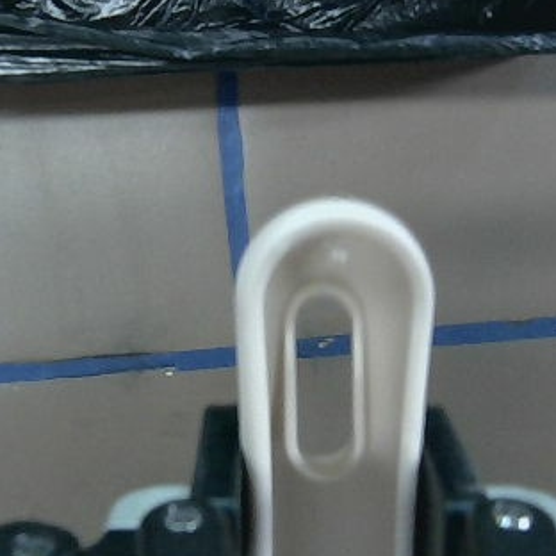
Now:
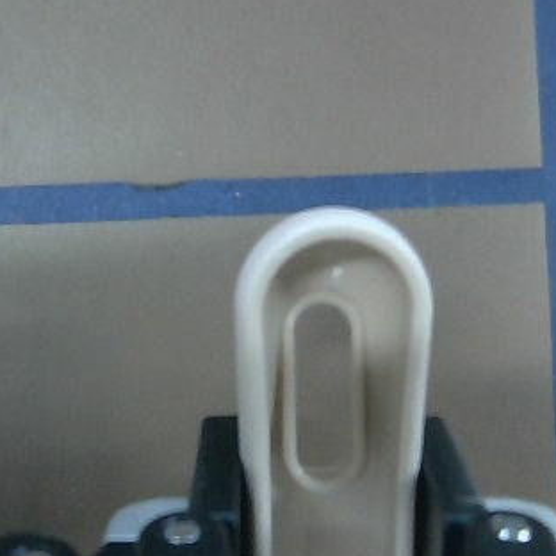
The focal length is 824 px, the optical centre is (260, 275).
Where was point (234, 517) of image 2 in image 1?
on the gripper
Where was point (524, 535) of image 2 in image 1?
on the gripper
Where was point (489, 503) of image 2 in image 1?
on the gripper
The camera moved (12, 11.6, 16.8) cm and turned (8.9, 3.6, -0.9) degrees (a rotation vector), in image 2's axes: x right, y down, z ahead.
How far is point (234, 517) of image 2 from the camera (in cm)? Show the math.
Same point in image 1: it moves with the camera, so can't triangulate
Depth by eye ≈ 11.6 cm
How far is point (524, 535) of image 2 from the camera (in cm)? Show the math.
Same point in image 1: it moves with the camera, so can't triangulate
Depth by eye ≈ 10.5 cm
